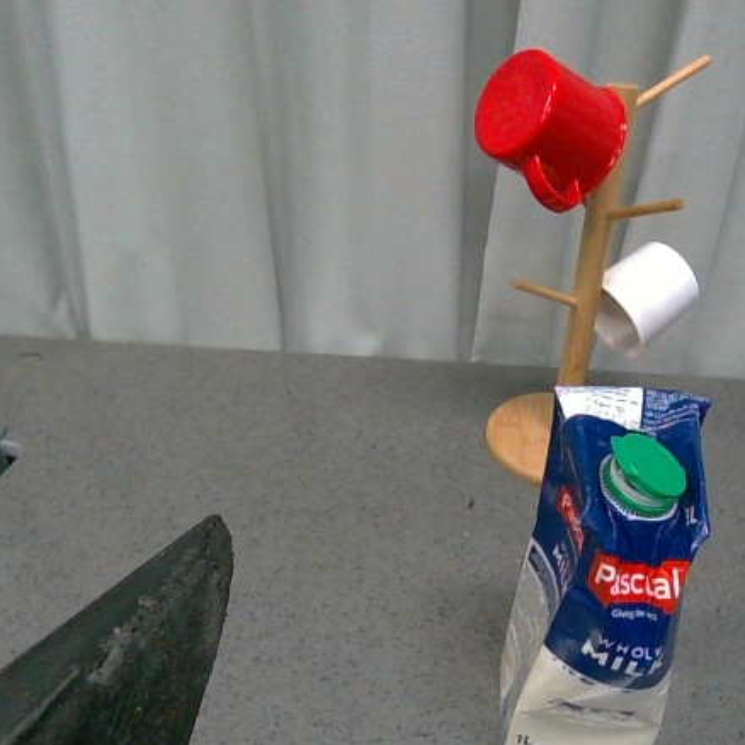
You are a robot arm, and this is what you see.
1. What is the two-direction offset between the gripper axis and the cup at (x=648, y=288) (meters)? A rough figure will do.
0.14 m to the right and 0.10 m down.
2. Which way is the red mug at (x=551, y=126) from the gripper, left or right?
Right.
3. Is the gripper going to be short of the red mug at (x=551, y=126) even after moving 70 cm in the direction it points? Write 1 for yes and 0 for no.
0
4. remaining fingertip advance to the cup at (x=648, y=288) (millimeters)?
412 mm.
